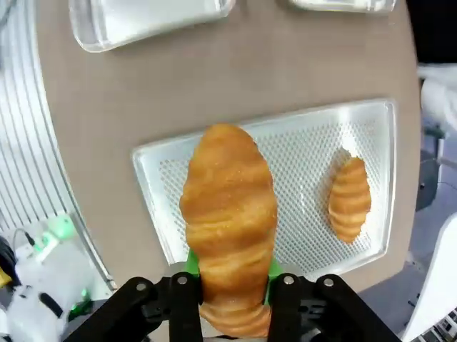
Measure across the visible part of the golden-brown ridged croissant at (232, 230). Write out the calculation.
True size ~ 4.0 cm
Opposite edges: (185, 230), (275, 230)
Size in the image = 275 - 185 = 90 px
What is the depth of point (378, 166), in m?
0.391
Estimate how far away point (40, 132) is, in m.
0.426
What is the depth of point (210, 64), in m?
0.311
